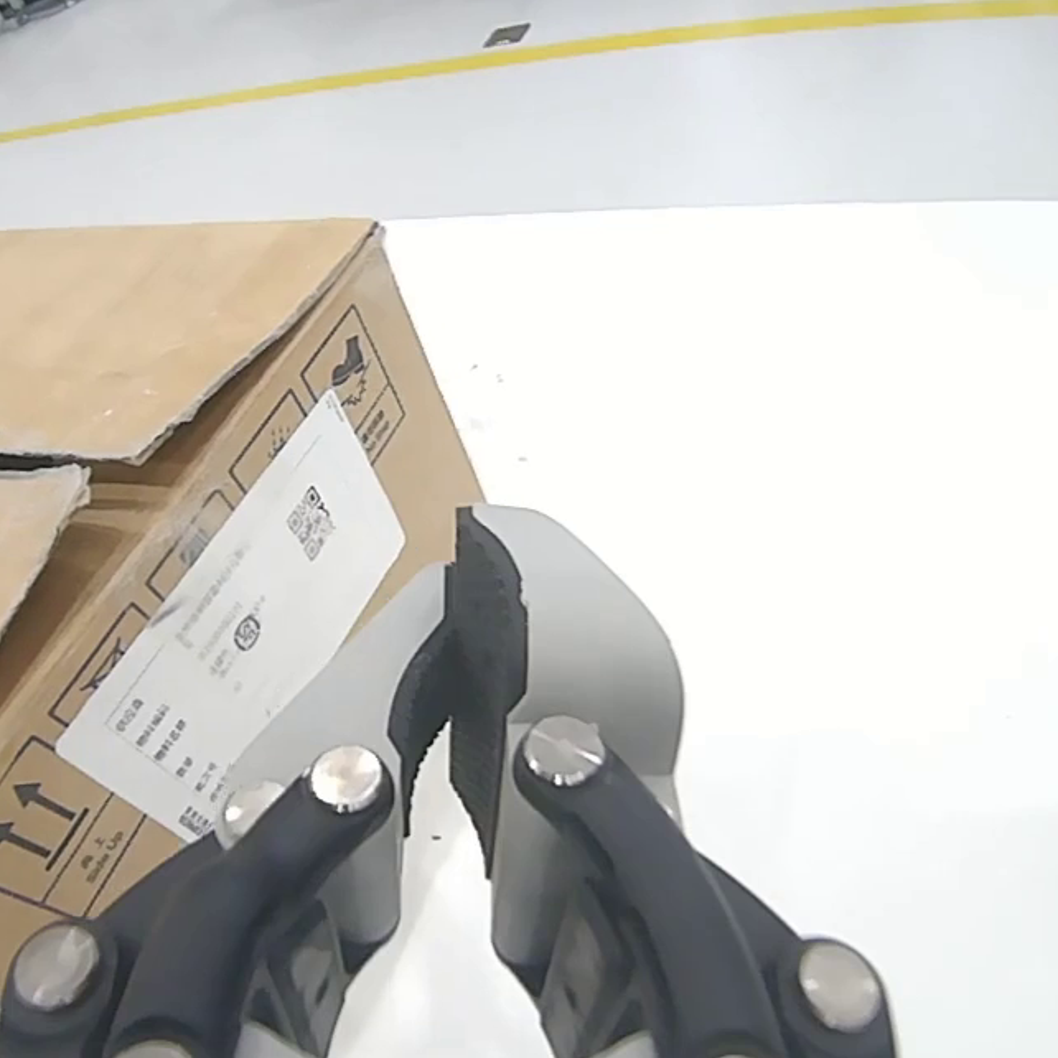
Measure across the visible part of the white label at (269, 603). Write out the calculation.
Actual size ≈ 12.5 cm
Endpoints: (124, 798), (372, 467)
Apparent size = √((372 − 124)² + (798 − 467)²) = 414 px
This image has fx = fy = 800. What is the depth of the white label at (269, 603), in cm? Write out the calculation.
Distance = focal length × actual size ÷ apparent size = 800 × 12.5 ÷ 414 = 24.2 cm
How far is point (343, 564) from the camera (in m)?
0.267
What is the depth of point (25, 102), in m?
3.067
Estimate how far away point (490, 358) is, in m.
0.447
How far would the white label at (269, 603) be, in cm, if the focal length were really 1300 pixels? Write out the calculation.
Distance = focal length × actual size ÷ apparent size = 1300 × 12.5 ÷ 414 = 39.3 cm
